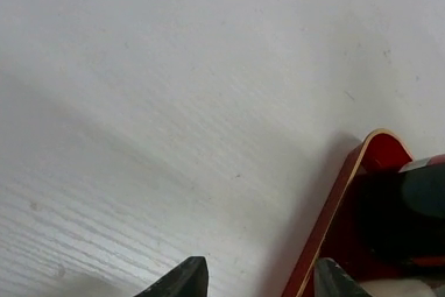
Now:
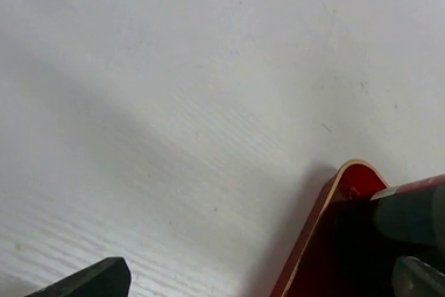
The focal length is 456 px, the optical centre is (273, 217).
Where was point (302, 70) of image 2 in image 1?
[326, 33]
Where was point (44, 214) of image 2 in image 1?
[62, 173]
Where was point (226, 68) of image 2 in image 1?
[250, 26]
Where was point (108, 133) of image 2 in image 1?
[129, 88]
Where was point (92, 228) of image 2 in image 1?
[113, 190]
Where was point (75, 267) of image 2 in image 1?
[95, 231]
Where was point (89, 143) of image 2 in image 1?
[109, 98]
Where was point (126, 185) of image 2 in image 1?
[148, 146]
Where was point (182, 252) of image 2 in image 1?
[205, 219]
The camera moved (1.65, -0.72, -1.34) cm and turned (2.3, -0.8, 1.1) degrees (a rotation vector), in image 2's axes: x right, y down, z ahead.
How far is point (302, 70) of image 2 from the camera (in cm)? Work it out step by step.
Same point in image 1: (326, 33)
Lens distortion: small
Corrected for the turn = (326, 33) rotated by (-2.3, 0.8, -1.1) degrees = (328, 53)
Shift in x = 328 - 302 = 26 px
Pixels from centre = 328 - 273 = 55 px
Depth = (focal length · move right - pixels from centre · move ahead) / shift = (456 · 1.65 - 55 · (-1.34)) / 26 = (752.4 - (-73.7)) / 26 = 826.1 / 26 = 31.8 cm
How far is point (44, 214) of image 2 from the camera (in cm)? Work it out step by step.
Same point in image 1: (62, 173)
Lens distortion: small
Corrected for the turn = (62, 173) rotated by (-2.3, 0.8, -1.1) degrees = (70, 196)
Shift in x = 70 - 44 = 26 px
Pixels from centre = 70 - 273 = -203 px
Depth = (focal length · move right - pixels from centre · move ahead) / shift = (456 · 1.65 - (-203) · (-1.34)) / 26 = (752.4 - 272.02) / 26 = 480.38 / 26 = 18.5 cm
